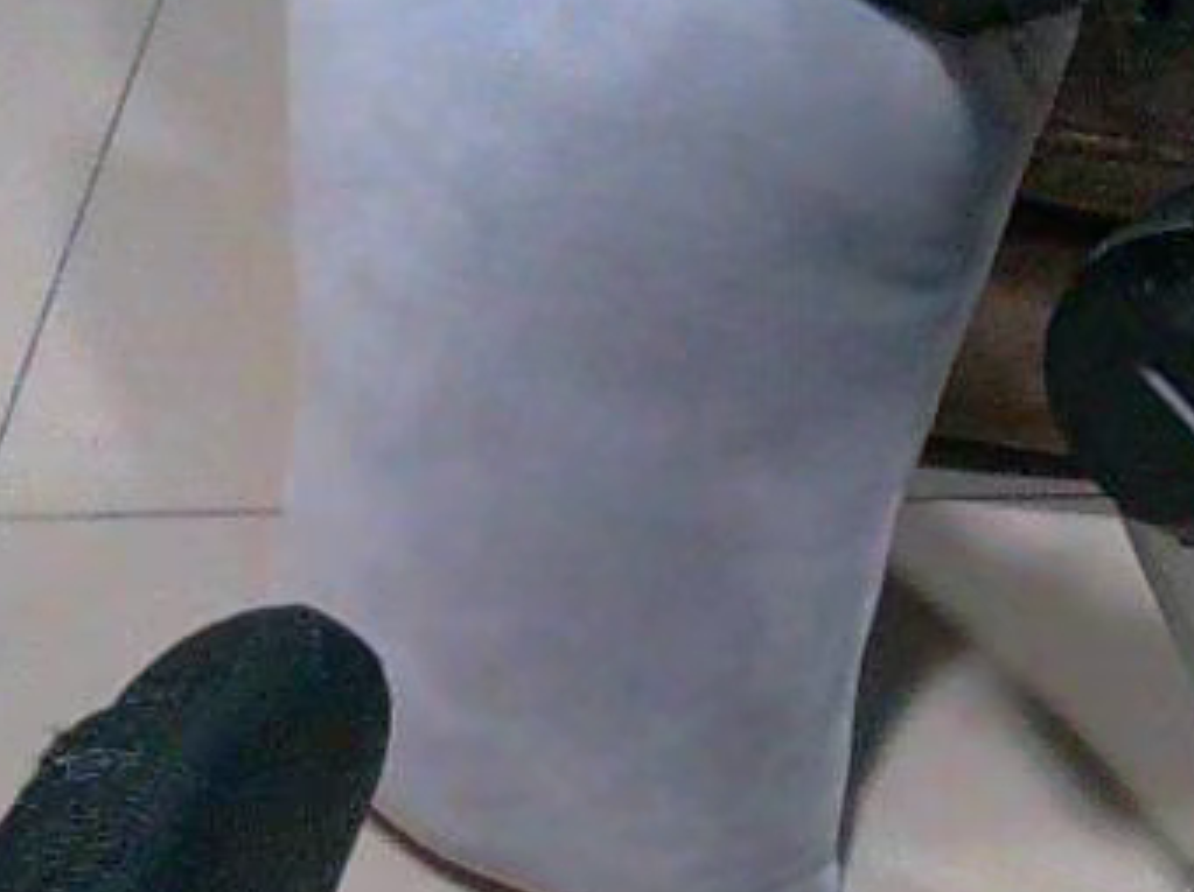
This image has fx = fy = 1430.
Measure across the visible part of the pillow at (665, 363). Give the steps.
Physical size ≈ 20.4 cm
Opposite edges: (302, 363), (950, 363)
Size in pixels = 950 − 302 = 648 px
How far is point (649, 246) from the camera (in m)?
0.386
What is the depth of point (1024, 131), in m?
0.380
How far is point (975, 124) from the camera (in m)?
0.368
